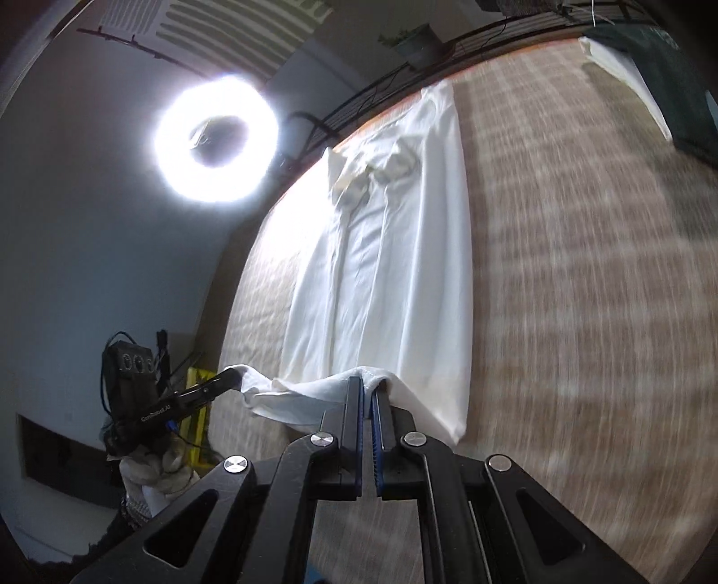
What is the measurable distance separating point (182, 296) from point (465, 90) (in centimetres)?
249.8

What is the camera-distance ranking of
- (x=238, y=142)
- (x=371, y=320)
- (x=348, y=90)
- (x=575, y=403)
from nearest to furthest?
(x=575, y=403), (x=371, y=320), (x=238, y=142), (x=348, y=90)

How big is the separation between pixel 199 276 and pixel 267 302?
218.2 cm

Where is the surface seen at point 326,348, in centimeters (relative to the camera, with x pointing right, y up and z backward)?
(-3.4, -4.0, -27.1)

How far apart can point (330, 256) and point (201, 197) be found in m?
0.467

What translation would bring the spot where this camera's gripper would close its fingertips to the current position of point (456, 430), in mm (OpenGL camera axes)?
(57, -37, -20)

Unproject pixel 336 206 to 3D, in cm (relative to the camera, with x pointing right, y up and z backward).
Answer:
(-3.1, 12.9, -33.6)

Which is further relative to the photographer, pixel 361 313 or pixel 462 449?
pixel 361 313

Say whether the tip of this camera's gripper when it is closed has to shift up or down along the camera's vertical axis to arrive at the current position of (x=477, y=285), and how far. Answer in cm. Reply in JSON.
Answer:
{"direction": "up", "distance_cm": 5.3}

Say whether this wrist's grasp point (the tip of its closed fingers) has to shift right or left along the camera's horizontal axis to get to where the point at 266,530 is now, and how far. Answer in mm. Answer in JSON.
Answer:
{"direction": "left", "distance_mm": 21}

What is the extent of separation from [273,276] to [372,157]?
0.269 meters

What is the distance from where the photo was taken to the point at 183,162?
0.470 m

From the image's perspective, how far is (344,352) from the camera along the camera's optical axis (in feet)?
0.821

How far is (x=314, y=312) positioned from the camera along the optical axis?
12.16 inches

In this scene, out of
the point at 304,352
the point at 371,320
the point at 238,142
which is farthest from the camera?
the point at 238,142

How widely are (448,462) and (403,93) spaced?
0.893 meters

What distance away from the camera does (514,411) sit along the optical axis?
0.465 feet

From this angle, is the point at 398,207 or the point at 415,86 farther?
the point at 415,86

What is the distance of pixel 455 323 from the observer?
0.573ft

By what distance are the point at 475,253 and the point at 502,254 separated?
0.076ft

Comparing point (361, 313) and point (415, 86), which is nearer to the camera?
point (361, 313)

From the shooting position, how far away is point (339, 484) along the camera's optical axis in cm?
6.5

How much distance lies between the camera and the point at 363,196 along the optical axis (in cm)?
32.2

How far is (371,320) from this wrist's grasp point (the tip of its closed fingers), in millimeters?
105

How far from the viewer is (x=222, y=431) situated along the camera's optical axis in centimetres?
46.5

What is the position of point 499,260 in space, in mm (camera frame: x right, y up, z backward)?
(101, 35, -182)

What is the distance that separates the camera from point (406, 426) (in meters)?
0.089
